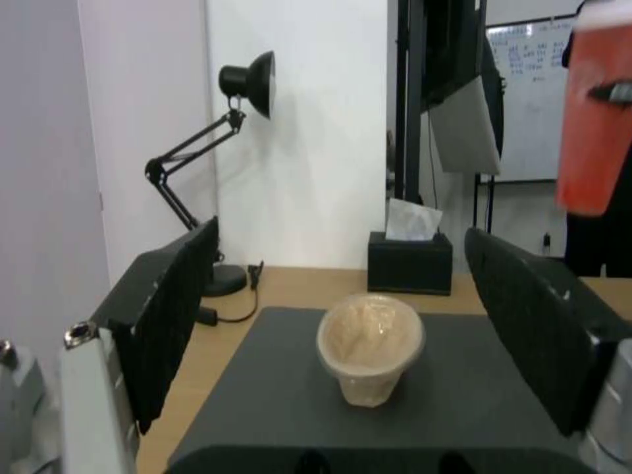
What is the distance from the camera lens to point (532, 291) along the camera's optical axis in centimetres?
9.4

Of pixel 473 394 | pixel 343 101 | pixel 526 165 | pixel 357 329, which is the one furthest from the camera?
pixel 526 165

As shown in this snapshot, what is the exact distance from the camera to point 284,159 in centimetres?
96.7

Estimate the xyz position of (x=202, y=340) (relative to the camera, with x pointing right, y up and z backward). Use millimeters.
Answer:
(-218, -150, -628)

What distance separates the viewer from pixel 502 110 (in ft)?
6.24

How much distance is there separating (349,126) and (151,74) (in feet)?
2.01

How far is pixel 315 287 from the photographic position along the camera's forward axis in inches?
33.27

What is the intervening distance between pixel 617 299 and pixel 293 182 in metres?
0.82

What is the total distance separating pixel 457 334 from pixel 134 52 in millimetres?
1053

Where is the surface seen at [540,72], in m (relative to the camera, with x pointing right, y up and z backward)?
(1.771, 0.972, -2.495)

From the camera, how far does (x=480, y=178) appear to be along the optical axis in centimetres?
284.6

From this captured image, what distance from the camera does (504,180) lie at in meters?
2.65

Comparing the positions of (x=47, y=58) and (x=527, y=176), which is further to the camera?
(x=527, y=176)

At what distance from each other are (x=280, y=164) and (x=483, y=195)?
8.176 ft

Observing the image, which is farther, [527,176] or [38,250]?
[527,176]

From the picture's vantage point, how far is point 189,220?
33.52 inches

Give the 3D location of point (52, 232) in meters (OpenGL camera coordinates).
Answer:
(-0.729, 0.011, -0.891)

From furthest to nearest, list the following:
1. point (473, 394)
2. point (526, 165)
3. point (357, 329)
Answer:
point (526, 165) > point (357, 329) > point (473, 394)

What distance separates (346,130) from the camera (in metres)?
0.92

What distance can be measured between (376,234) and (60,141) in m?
0.91

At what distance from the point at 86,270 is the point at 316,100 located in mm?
822

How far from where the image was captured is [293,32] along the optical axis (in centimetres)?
91.0

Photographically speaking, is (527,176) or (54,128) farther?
(527,176)
